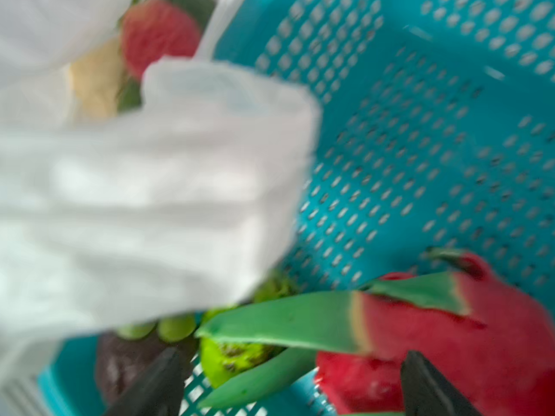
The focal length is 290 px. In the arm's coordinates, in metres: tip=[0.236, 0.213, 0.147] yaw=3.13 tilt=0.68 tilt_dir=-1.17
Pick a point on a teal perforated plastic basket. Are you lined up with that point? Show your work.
Teal perforated plastic basket: at (506, 78)
Going straight down, the gripper lands at: (319, 328)
Offset right in the image: about 0.117 m
Offset up in the image: about 0.143 m
Image right, in the arm's axes = (cos(yaw), sin(yaw)) = (cos(3.13), sin(3.13)) = (-1.000, 0.012)
Image up, in the arm's axes = (-sin(yaw), cos(yaw)) = (-0.012, -1.000)
Move = offset right * image right + offset up * image up = 0.117 * (-1.000, 0.012) + 0.143 * (-0.012, -1.000) = (-0.119, -0.142) m
New position = tip + move = (0.236, 0.213) + (-0.119, -0.142) = (0.117, 0.071) m
Length of the move = sqrt((-0.119)^2 + (-0.142)^2) = 0.185 m
Lined up (within 0.02 m)? 0.185 >= 0.02, so no
